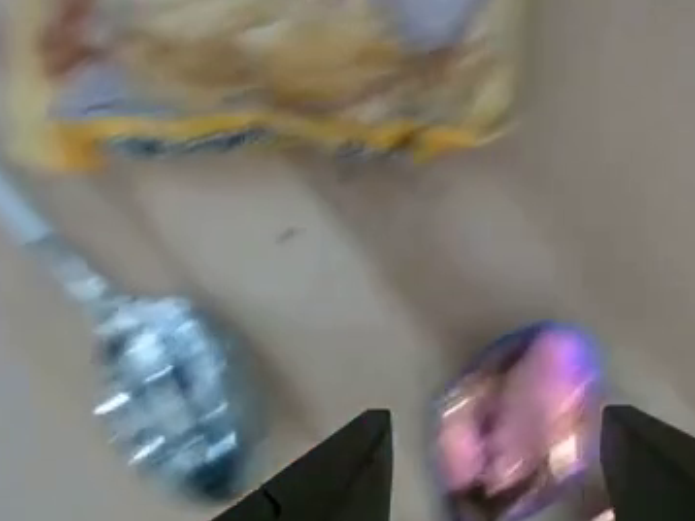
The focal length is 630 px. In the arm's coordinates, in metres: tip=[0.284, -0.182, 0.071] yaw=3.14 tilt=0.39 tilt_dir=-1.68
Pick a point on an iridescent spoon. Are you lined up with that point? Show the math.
Iridescent spoon: at (517, 428)
Spot straight below the gripper: (463, 397)
Error right in the image ≈ 0.014 m
Error up in the image ≈ -0.008 m
Image right, in the arm's axes = (cos(yaw), sin(yaw)) = (cos(3.14), sin(3.14)) = (-1.000, 0.002)
Image up, in the arm's axes = (-sin(yaw), cos(yaw)) = (-0.002, -1.000)
Move = error right * image right + error up * image up = 0.014 * (-1.000, 0.002) + (-0.008) * (-0.002, -1.000) = (-0.014, 0.008) m
New position = tip + move = (0.284, -0.182) + (-0.014, 0.008) = (0.270, -0.174) m
Length of the move = sqrt((-0.014)^2 + 0.008^2) = 0.016 m
Lined up (within 0.02 m)? 0.016 < 0.02, so yes
